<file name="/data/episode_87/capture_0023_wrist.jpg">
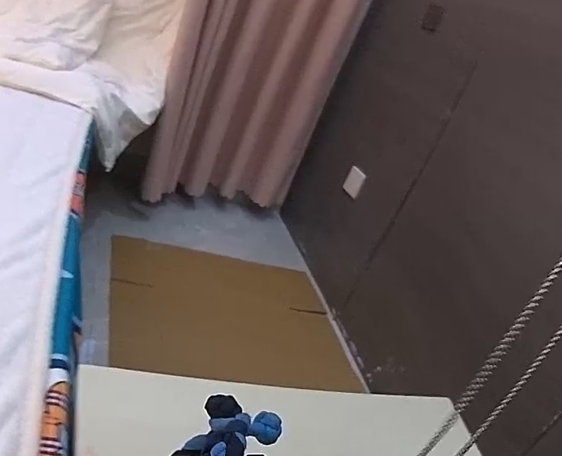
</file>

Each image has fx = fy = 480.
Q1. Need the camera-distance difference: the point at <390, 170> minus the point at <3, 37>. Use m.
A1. 0.35

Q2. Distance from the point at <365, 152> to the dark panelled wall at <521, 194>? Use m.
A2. 0.67

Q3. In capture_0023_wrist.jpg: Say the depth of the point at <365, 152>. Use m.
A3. 1.58

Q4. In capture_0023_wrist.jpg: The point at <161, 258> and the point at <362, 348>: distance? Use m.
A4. 0.66

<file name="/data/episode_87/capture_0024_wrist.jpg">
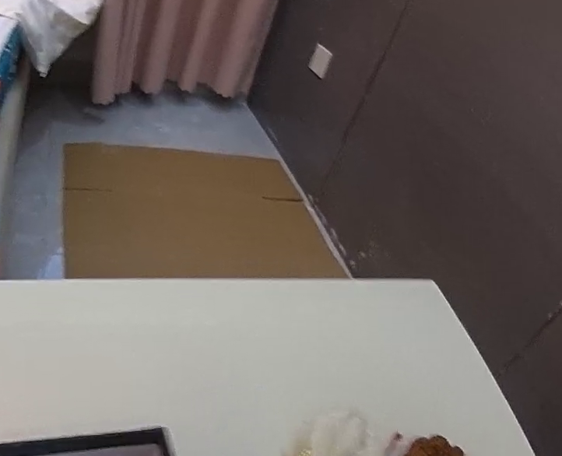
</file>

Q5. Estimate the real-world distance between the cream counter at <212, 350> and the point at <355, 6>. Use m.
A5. 1.25

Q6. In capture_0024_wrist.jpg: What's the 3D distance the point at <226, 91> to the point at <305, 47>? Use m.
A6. 0.39

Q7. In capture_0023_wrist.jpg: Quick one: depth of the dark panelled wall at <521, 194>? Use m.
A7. 0.98

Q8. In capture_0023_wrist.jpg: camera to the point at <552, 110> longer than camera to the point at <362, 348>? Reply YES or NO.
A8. NO.

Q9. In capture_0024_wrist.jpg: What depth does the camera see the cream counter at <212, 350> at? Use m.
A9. 0.32

